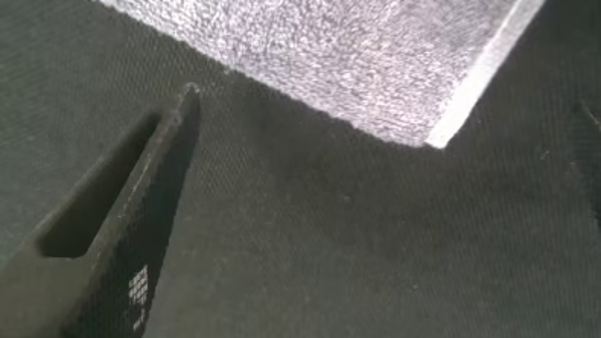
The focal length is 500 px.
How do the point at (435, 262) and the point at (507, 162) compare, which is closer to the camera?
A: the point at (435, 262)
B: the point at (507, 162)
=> B: the point at (507, 162)
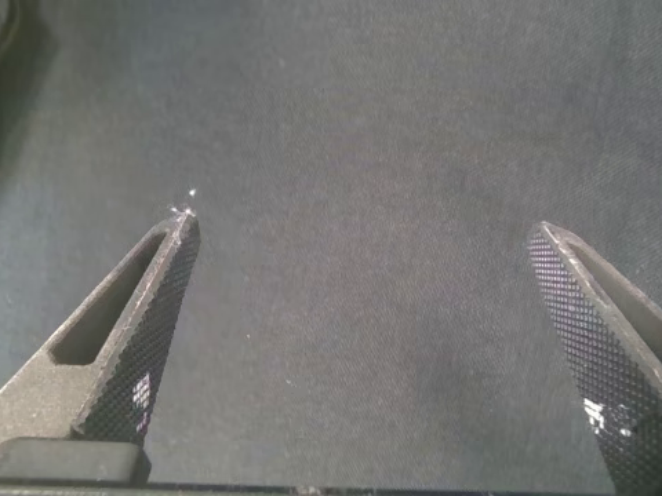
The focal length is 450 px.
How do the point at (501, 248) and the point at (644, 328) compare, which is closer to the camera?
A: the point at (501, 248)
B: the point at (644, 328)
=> B: the point at (644, 328)
